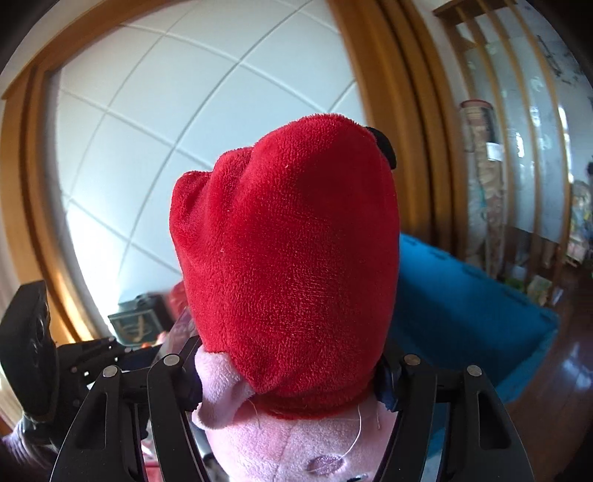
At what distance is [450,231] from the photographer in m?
0.857

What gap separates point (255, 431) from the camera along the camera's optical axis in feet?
0.263

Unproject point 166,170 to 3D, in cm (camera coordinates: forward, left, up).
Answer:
(72.4, 47.0, 30.8)

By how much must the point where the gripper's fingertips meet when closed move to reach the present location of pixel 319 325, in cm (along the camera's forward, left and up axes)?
(-5.9, -0.8, 1.3)

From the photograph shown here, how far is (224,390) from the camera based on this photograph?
0.072m

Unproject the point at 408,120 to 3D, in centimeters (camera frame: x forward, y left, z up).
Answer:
(67.2, -43.9, 49.8)

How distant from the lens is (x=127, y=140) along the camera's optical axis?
646mm

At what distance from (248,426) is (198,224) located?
9.1 cm

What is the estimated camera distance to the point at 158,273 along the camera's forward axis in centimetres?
83.2

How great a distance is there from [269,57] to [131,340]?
1308 mm

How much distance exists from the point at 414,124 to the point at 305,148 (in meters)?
0.898

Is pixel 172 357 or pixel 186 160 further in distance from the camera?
pixel 186 160

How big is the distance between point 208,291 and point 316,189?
0.051 metres

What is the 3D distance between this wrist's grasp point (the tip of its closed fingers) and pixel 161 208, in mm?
833

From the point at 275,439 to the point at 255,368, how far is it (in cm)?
4.3

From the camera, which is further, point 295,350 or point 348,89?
point 348,89

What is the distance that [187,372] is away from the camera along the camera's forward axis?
2.96 inches

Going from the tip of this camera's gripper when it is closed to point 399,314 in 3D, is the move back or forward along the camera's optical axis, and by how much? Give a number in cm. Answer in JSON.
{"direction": "forward", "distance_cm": 52.6}

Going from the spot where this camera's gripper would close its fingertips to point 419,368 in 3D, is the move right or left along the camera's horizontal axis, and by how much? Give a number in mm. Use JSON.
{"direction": "right", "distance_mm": 49}

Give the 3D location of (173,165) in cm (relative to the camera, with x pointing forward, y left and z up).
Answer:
(72.5, 44.1, 32.4)

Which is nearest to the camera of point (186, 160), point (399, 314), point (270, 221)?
point (270, 221)

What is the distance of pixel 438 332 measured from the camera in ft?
1.510

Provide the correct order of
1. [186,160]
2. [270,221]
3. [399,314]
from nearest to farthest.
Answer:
1. [270,221]
2. [399,314]
3. [186,160]

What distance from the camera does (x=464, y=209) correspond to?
2.761 feet

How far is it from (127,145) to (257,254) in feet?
3.158

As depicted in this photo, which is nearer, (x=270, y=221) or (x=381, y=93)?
(x=270, y=221)

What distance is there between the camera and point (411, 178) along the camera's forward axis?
758mm
